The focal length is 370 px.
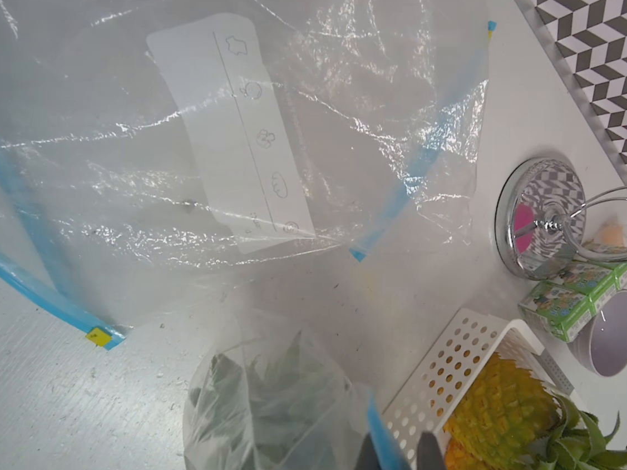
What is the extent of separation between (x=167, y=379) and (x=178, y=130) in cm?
19.3

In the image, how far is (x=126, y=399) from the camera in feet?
1.087

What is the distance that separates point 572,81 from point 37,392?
62.8 centimetres

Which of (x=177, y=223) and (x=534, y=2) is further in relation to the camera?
(x=534, y=2)

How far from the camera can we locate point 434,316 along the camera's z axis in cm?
41.3

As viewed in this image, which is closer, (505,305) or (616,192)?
(505,305)

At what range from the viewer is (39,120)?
0.283m

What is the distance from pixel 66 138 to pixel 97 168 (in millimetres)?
25

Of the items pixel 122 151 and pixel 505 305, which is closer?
pixel 122 151

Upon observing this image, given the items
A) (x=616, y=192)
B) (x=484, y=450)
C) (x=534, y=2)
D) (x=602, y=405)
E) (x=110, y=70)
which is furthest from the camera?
(x=602, y=405)

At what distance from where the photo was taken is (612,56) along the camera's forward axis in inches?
15.11

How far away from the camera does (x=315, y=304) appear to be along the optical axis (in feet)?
1.215

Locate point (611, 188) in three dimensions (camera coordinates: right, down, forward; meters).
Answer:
(0.451, -0.066, 0.499)

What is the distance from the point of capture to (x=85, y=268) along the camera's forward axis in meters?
0.308

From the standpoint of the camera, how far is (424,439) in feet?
0.337

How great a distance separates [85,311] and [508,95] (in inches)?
18.45

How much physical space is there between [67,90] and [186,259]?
0.136m

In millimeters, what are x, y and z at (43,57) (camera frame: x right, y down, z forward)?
(-176, -111, 278)

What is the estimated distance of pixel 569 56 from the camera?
0.419m

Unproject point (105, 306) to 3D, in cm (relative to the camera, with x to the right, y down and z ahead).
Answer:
(-15.6, 5.1, 31.6)

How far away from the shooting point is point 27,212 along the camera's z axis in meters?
0.291

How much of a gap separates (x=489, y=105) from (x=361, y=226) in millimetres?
211

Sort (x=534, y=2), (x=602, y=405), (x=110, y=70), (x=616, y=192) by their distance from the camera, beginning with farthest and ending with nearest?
(x=602, y=405)
(x=616, y=192)
(x=534, y=2)
(x=110, y=70)
